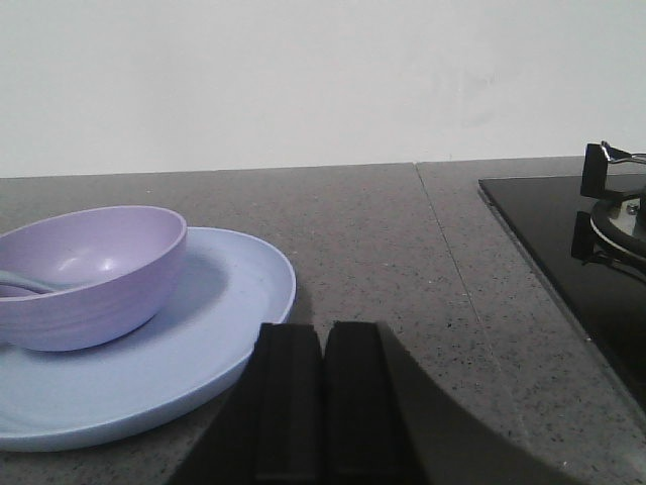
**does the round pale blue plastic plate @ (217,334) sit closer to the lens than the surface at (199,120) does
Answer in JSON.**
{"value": true}

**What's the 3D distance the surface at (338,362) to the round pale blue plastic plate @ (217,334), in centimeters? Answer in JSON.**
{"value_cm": 22.8}

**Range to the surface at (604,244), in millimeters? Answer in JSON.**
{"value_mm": 403}

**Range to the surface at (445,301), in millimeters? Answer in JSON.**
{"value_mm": 344}

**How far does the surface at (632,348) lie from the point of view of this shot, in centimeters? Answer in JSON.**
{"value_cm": 28.2}

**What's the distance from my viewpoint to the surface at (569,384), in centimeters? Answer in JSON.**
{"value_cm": 26.5}

